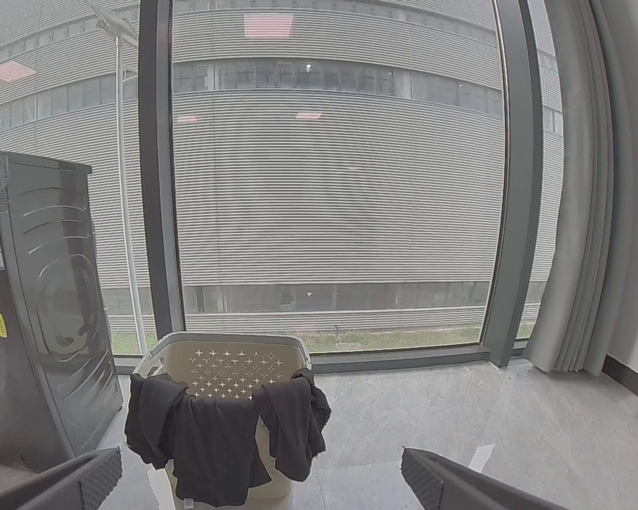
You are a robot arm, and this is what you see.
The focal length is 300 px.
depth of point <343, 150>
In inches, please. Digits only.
45.3

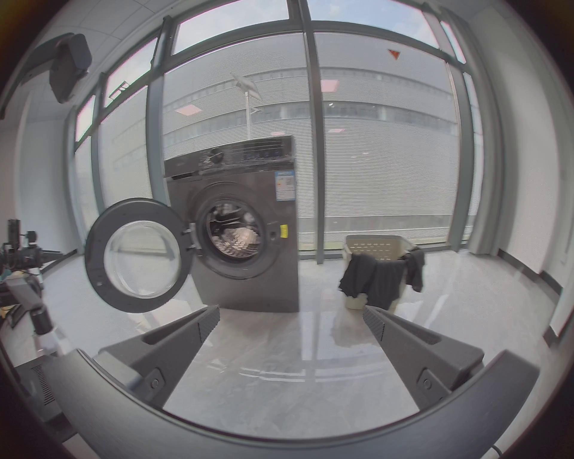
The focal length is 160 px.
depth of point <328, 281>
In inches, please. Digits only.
39.6

